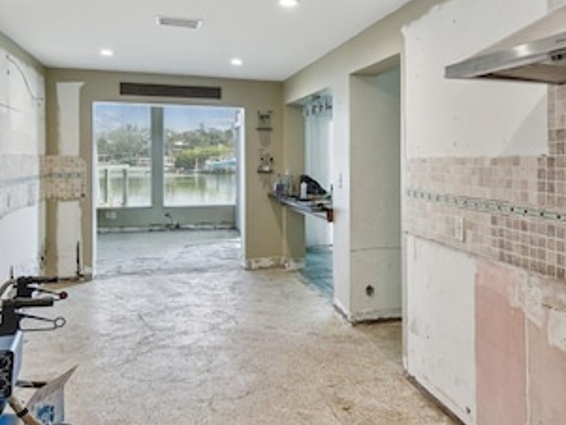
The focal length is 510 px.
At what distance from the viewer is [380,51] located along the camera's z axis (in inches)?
149

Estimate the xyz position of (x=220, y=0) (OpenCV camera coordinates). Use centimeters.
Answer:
(-41, -144, 336)

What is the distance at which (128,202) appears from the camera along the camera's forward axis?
10748 mm

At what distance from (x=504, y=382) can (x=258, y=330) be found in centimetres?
239

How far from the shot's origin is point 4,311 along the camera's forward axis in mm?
2373

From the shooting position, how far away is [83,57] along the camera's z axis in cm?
548

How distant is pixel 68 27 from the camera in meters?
4.20

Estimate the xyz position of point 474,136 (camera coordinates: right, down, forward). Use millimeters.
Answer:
(1028, -408, 2595)

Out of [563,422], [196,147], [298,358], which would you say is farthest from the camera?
[196,147]

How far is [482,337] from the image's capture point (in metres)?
2.62

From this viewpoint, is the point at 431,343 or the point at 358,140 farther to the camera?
the point at 358,140

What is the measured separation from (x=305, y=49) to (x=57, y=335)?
330 cm

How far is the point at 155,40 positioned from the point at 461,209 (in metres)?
3.22

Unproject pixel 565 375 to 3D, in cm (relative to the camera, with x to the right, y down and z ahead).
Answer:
(116, 66, 207)

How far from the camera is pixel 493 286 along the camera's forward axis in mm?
2495

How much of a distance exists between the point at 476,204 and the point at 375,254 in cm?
204

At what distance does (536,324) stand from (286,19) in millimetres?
2751

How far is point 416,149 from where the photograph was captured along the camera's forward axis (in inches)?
129

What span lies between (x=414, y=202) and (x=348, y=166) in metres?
1.27

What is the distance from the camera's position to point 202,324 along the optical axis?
4.69 metres

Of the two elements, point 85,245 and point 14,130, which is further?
point 85,245

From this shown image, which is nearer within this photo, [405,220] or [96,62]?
[405,220]

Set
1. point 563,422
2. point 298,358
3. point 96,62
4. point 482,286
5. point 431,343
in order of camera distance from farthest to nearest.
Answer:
point 96,62, point 298,358, point 431,343, point 482,286, point 563,422
